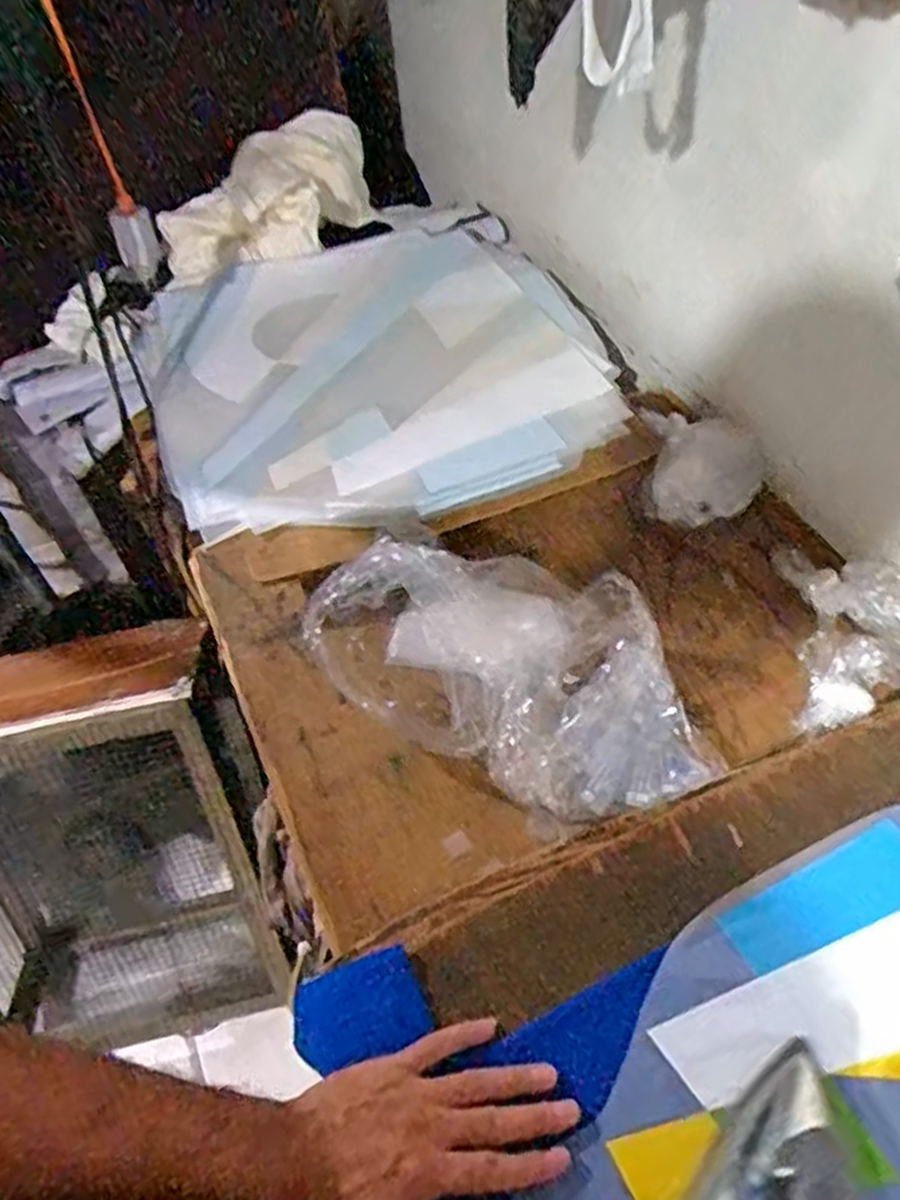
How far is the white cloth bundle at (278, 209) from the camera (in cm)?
116.8
